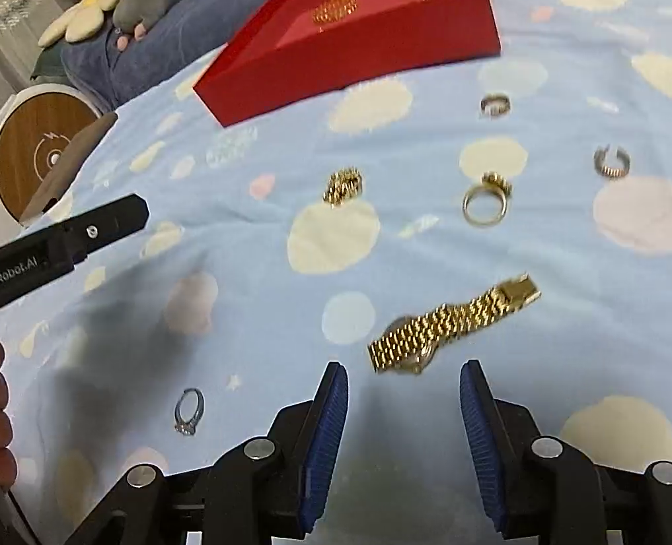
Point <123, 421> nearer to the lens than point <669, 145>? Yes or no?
No

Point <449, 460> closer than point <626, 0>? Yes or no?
Yes

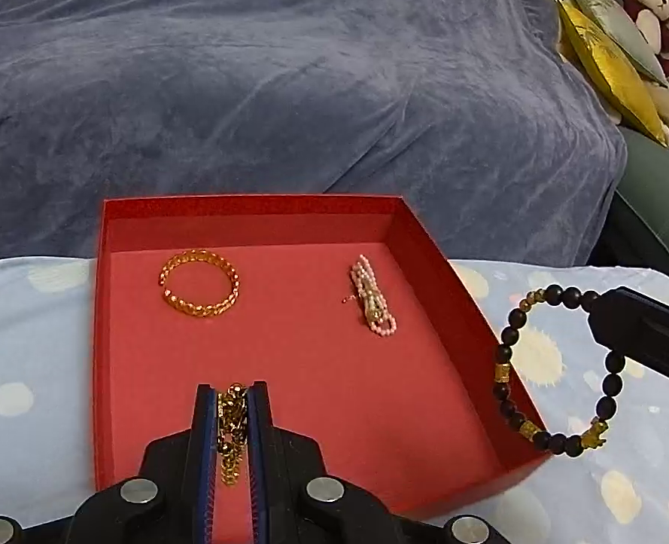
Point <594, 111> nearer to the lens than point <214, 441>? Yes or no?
No

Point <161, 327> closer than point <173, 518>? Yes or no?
No

